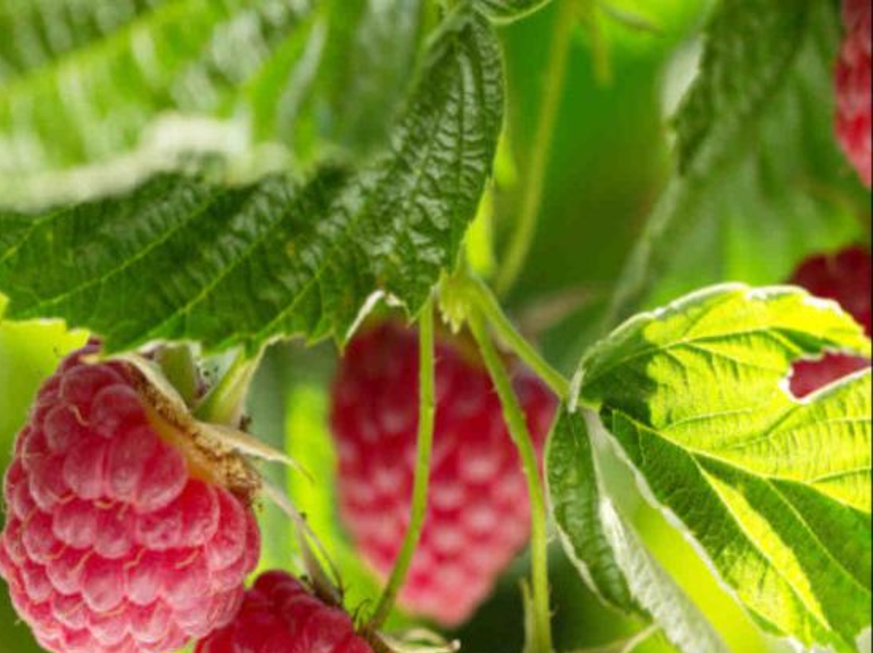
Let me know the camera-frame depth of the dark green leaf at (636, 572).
18.1cm
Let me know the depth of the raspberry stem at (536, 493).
19.2cm
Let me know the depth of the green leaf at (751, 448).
17.9cm
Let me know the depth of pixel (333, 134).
15.4cm
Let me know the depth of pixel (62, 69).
14.0cm
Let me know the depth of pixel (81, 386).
17.9cm
